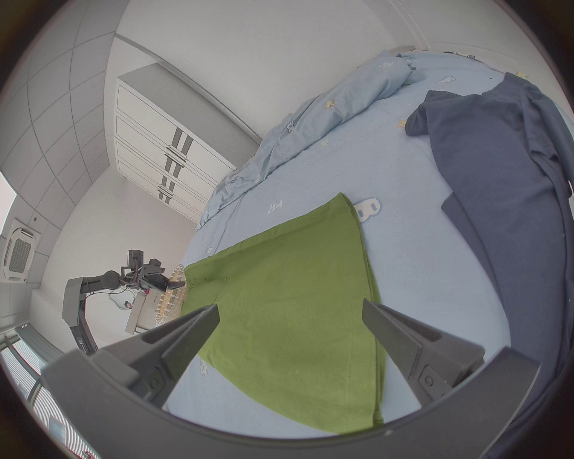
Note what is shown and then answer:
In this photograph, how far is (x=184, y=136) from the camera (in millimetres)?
1056

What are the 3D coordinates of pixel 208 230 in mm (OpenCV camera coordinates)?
(-451, 2, 849)

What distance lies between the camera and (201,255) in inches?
26.40

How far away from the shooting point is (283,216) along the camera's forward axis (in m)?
0.33

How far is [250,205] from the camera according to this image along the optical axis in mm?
531

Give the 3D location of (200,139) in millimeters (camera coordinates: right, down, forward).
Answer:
(-717, -756, 1080)

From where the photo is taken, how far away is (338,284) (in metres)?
0.16

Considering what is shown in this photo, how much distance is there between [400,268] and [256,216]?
373mm

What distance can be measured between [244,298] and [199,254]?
0.62m

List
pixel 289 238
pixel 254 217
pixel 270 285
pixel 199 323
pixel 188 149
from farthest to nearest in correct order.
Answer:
pixel 188 149
pixel 254 217
pixel 289 238
pixel 270 285
pixel 199 323

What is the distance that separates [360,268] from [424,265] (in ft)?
0.21

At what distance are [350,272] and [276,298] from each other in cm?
10.5

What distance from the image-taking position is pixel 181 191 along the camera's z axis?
172.7 cm

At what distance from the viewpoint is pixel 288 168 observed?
46.7cm

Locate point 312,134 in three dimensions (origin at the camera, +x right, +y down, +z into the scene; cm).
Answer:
(8.4, -29.8, 43.3)

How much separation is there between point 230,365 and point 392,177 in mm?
342

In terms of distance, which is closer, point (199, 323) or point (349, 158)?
point (199, 323)

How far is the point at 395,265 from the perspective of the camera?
131 mm

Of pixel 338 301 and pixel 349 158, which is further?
pixel 349 158

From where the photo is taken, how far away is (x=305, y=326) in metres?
0.15

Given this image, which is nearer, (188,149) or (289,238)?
(289,238)

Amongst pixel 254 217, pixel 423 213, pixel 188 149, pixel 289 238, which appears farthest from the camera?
pixel 188 149

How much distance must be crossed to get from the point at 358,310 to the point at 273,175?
0.50 metres
